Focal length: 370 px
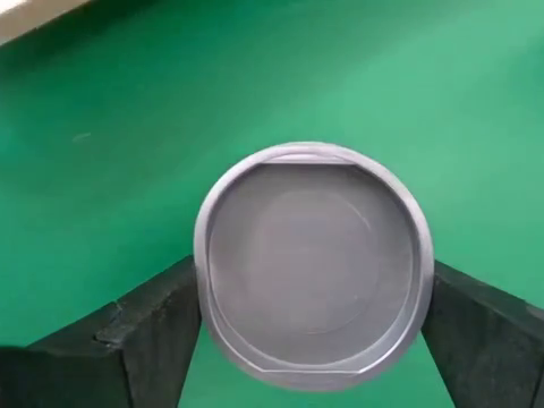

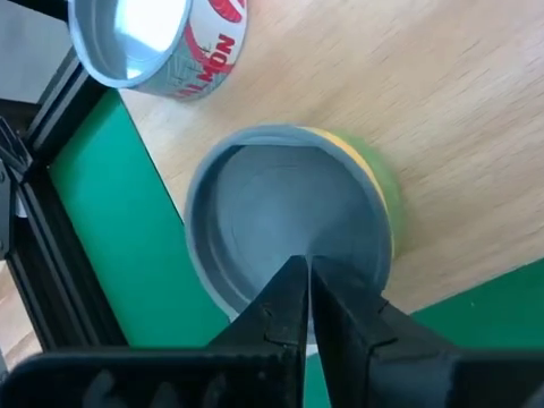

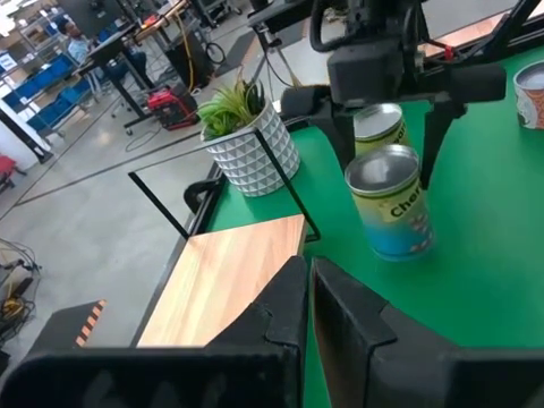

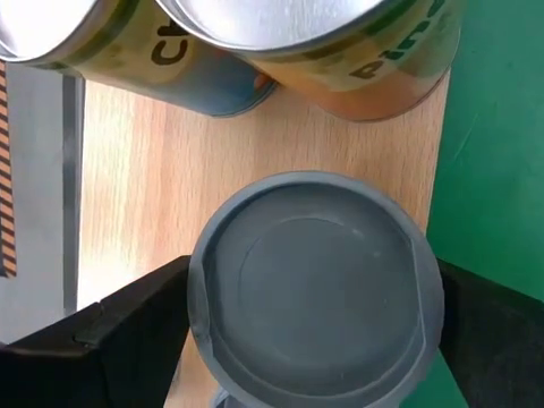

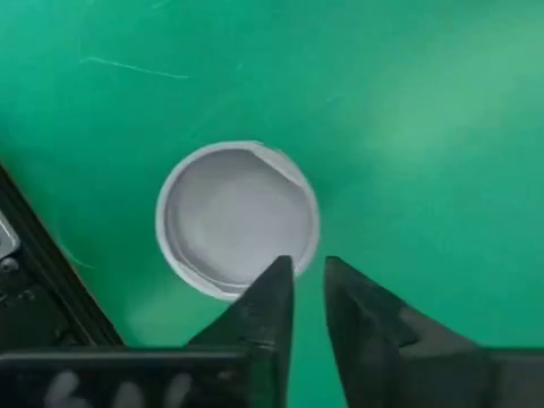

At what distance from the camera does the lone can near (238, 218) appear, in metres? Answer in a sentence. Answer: From the viewpoint of this photo, the lone can near (238, 218) is 0.165 m away.
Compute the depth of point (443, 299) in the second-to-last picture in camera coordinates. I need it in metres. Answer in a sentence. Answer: Seen from the camera, point (443, 299) in the second-to-last picture lies at a depth of 0.087 m.
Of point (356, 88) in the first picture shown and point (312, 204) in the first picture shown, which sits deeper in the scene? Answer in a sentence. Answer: For point (356, 88) in the first picture shown versus point (312, 204) in the first picture shown, the deeper object is point (356, 88) in the first picture shown.
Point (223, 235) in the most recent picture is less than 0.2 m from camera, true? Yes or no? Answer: Yes
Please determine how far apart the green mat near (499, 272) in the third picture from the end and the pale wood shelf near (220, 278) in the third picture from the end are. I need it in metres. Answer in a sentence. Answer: distance from the green mat near (499, 272) in the third picture from the end to the pale wood shelf near (220, 278) in the third picture from the end is roughly 0.310 m
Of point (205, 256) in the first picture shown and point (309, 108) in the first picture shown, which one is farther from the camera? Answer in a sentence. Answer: Comparing point (309, 108) in the first picture shown with point (205, 256) in the first picture shown, the object at greater depth is point (309, 108) in the first picture shown.
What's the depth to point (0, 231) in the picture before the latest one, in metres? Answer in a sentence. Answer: Looking through the camera, point (0, 231) in the picture before the latest one is about 1.816 m away.
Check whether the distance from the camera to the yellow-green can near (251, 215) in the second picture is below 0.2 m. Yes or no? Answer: Yes
